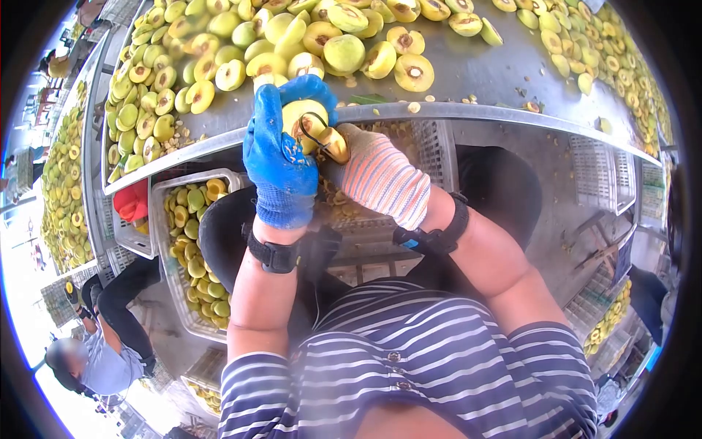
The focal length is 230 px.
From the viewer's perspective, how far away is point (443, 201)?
21.4cm

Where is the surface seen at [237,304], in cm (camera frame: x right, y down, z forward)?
(-13.4, 10.5, 25.0)

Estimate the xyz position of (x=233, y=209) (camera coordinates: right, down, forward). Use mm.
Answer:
(-147, -15, 278)

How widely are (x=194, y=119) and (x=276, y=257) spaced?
333 mm

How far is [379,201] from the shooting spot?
0.710 feet

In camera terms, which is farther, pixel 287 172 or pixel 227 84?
pixel 227 84

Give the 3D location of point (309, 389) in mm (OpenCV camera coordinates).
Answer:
(-32, 160, 168)

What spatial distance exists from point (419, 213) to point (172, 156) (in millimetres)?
387

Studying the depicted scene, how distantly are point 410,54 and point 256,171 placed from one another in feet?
0.890

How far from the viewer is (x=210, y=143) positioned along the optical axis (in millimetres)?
281

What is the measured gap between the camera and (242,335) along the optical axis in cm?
23.7

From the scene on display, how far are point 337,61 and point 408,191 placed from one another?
208mm

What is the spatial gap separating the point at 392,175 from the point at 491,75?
303 millimetres

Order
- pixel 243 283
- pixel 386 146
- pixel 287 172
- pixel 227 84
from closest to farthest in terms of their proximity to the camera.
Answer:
pixel 287 172, pixel 386 146, pixel 243 283, pixel 227 84

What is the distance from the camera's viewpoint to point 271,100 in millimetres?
165

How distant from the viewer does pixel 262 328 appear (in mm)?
254

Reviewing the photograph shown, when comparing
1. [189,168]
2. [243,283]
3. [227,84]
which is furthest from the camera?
[189,168]

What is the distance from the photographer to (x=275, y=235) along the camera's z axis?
226 mm

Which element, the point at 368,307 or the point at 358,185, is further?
the point at 368,307

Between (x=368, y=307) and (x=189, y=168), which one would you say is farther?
(x=189, y=168)

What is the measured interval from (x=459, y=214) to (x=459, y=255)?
52 mm

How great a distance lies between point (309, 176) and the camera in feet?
0.725

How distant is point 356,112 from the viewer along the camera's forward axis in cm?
25.8
